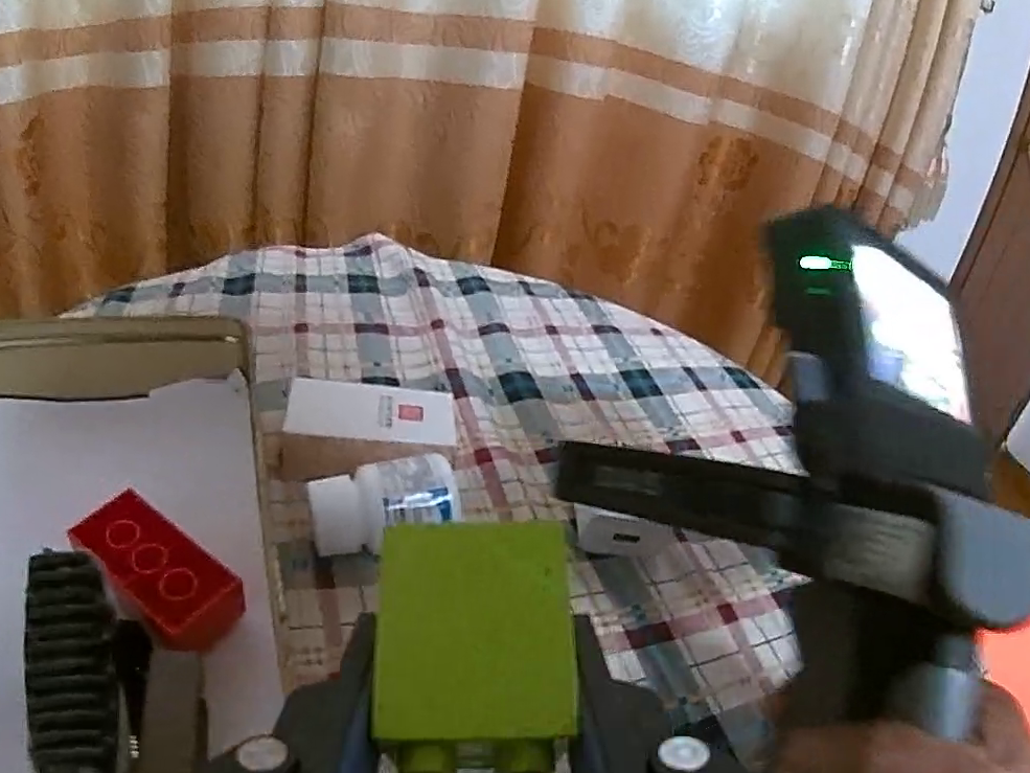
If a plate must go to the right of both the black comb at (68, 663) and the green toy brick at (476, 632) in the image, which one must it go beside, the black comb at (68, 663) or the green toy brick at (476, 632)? the green toy brick
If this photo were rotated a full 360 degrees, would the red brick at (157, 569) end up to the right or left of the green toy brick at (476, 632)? left
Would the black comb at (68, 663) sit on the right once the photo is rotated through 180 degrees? yes
